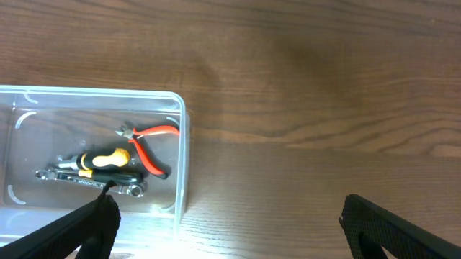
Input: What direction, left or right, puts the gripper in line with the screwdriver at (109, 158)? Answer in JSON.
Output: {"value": "left"}
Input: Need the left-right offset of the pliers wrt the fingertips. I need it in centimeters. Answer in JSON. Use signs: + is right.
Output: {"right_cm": -15.6}
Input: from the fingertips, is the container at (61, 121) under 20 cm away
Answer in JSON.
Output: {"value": false}
